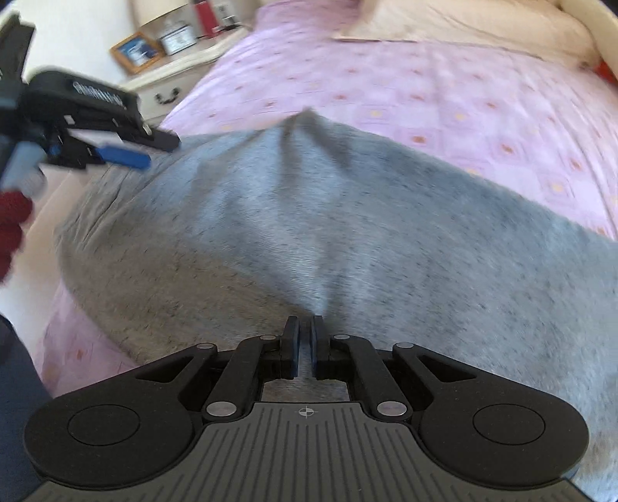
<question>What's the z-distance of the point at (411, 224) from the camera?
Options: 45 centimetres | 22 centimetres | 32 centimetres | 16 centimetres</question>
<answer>16 centimetres</answer>
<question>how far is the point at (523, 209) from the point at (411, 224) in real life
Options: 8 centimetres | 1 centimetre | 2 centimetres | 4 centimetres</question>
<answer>8 centimetres</answer>
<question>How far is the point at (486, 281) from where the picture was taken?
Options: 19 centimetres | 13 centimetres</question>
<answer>13 centimetres</answer>
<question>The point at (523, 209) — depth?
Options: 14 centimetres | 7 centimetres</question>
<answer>14 centimetres</answer>
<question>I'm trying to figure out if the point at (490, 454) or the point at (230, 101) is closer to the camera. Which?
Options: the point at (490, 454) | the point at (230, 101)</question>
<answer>the point at (490, 454)</answer>
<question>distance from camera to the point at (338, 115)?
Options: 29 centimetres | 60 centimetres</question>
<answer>29 centimetres</answer>
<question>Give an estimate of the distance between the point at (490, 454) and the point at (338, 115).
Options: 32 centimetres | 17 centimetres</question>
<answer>32 centimetres</answer>
